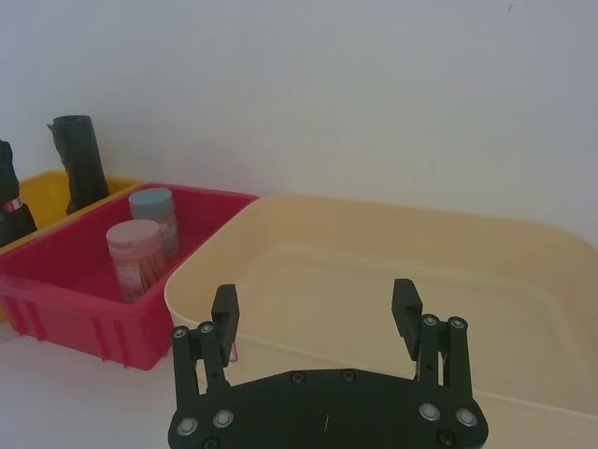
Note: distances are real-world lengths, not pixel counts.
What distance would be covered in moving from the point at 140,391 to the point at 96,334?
58 mm

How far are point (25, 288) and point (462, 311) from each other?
0.40 meters

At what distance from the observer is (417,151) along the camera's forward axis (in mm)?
392

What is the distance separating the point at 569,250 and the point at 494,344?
13.4cm

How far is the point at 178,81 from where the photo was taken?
0.45 m

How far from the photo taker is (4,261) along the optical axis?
1.096 feet

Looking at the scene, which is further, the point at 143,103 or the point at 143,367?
the point at 143,103

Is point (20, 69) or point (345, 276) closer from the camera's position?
point (345, 276)

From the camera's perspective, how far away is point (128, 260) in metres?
0.34

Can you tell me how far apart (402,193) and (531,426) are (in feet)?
0.90

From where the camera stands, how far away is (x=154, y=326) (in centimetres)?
29.4

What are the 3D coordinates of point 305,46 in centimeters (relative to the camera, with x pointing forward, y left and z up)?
(38.2, -0.5, 18.6)

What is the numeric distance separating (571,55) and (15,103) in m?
0.69

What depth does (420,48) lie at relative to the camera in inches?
13.64

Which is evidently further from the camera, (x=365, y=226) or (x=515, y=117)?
(x=365, y=226)

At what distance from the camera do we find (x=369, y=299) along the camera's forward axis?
1.279 ft

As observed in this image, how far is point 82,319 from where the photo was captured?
0.960 feet

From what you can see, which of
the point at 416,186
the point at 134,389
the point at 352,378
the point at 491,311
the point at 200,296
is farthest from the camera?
the point at 416,186

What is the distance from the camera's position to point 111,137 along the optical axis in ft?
1.68

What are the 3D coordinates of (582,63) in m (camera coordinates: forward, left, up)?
(0.314, -0.243, 0.139)

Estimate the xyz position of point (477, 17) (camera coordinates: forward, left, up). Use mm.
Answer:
(320, -156, 183)

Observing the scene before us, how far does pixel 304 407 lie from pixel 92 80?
0.53 m

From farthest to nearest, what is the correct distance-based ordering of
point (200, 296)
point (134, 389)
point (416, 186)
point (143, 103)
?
point (143, 103)
point (416, 186)
point (200, 296)
point (134, 389)
